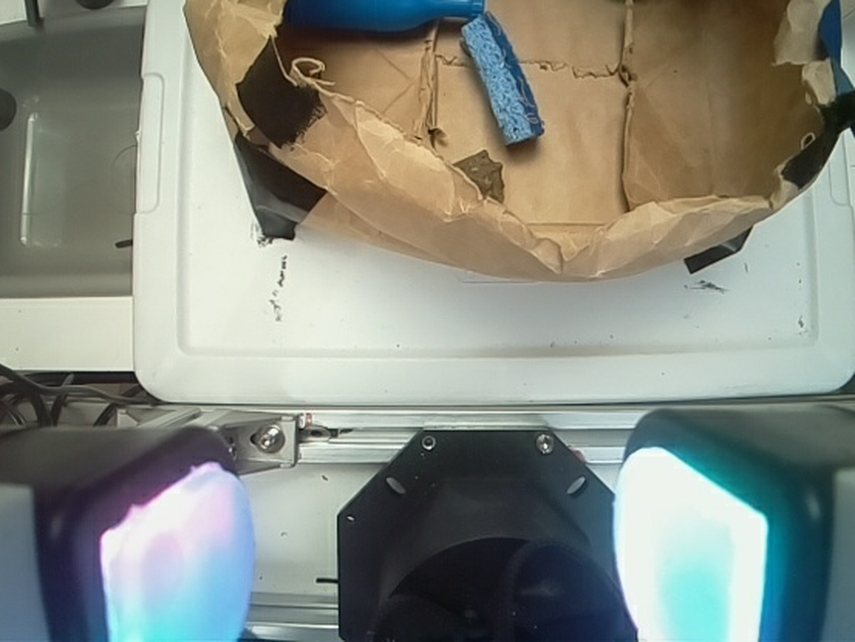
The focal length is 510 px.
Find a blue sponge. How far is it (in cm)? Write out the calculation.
Pixel: (512, 101)
Edge pixels: (476, 19), (528, 138)
Apparent size = √((528 − 476)² + (138 − 19)²) = 130 px
Real size ≈ 6.7 cm
Distance from the camera = focal length × real size / apparent size = 510 × 6.7 / 130 = 26.3 cm
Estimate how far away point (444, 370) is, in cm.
27.9
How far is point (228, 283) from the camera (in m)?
0.286
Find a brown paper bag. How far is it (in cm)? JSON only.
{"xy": [684, 88], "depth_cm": 27.7}
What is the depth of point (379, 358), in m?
0.281
